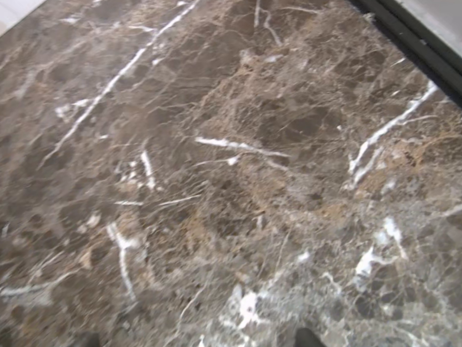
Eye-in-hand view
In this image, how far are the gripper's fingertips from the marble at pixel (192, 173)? Approximately 16.5 cm
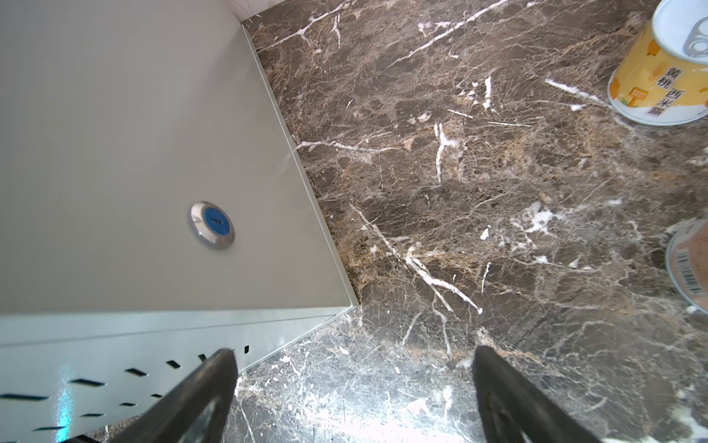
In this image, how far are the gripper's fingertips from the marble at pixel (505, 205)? Approximately 21.9 cm
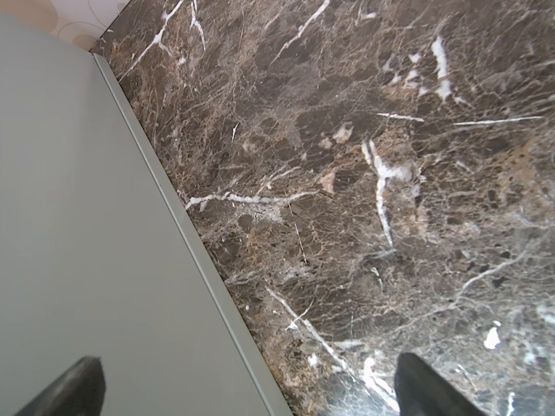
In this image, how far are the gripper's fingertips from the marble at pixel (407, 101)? Approximately 19.1 cm
